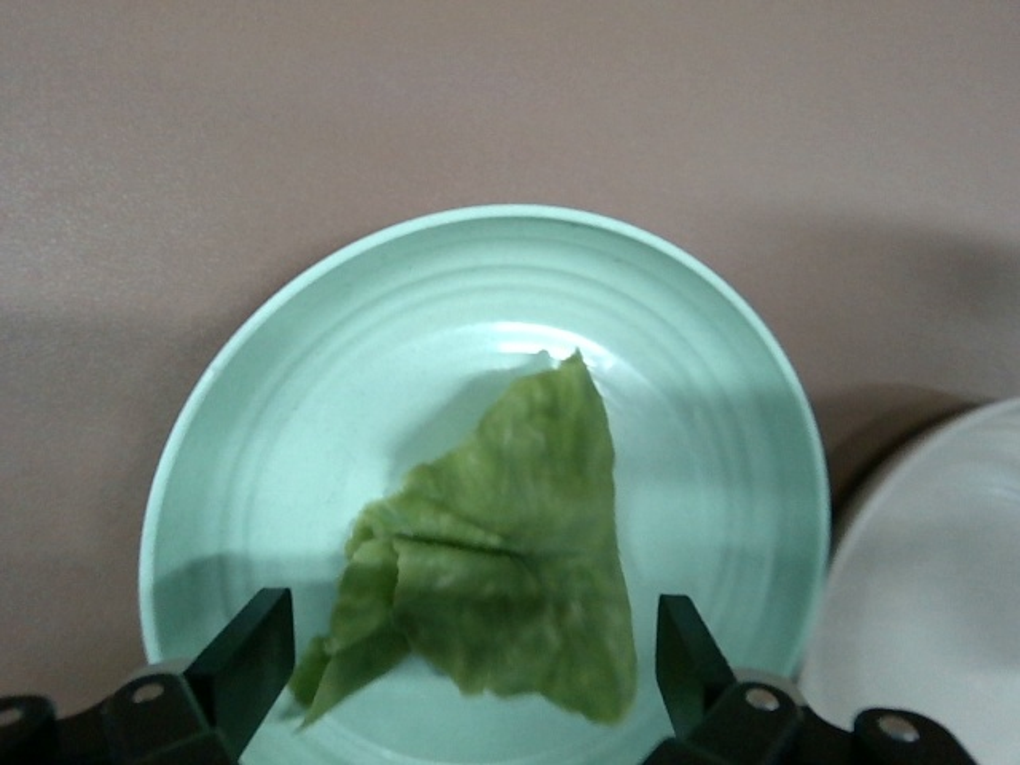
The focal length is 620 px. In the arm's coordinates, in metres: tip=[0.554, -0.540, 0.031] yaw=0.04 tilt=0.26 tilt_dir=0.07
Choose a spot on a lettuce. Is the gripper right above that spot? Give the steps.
Lettuce: pixel (496, 544)
Going straight down, the gripper lands at: (468, 604)
Error right in the image ≈ 0.009 m
Error up in the image ≈ 0.017 m
Image right, in the arm's axes = (cos(yaw), sin(yaw)) = (cos(0.04), sin(0.04)) = (0.999, 0.040)
Image up, in the arm's axes = (-sin(yaw), cos(yaw)) = (-0.040, 0.999)
Move = error right · image right + error up · image up = 0.009 · (0.999, 0.040) + 0.017 · (-0.040, 0.999) = (0.008, 0.017) m
Target = tip + move = (0.554, -0.540) + (0.008, 0.017) = (0.562, -0.523) m
Distance to move = √(0.008² + 0.017²) = 0.019 m
Lined up (within 0.02 m)? 0.019 < 0.02, so yes
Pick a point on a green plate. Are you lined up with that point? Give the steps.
Green plate: pixel (289, 415)
Going straight down, the gripper lands at: (468, 604)
Error right in the image ≈ -0.047 m
Error up in the image ≈ 0.055 m
Image right, in the arm's axes = (cos(yaw), sin(yaw)) = (cos(0.04), sin(0.04)) = (0.999, 0.040)
Image up, in the arm's axes = (-sin(yaw), cos(yaw)) = (-0.040, 0.999)
Move = error right · image right + error up · image up = -0.047 · (0.999, 0.040) + 0.055 · (-0.040, 0.999) = (-0.049, 0.053) m
Target = tip + move = (0.554, -0.540) + (-0.049, 0.053) = (0.505, -0.487) m
Distance to move = √((-0.049)² + 0.053²) = 0.072 m
Lined up (within 0.02 m)? 0.072 ≥ 0.02, so no
